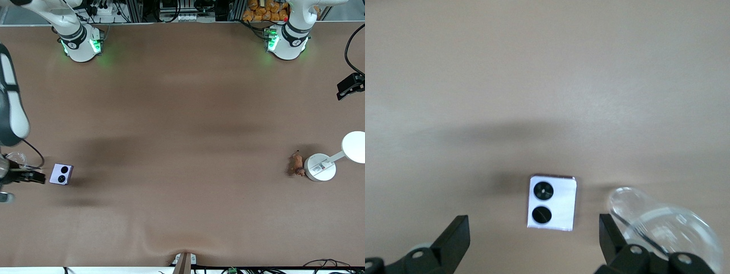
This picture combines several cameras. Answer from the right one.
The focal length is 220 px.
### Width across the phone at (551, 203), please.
75 millimetres

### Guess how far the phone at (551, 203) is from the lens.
356 millimetres

